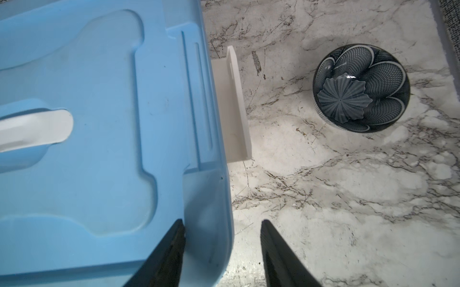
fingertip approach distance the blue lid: 3.2 inches
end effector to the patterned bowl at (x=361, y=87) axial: 7.3 inches
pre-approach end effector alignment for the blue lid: left 3.5 inches / up 3.2 inches
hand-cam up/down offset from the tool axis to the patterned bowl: up 1.7 inches
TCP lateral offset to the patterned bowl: right 8.4 inches
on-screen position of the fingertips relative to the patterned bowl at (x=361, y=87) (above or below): below
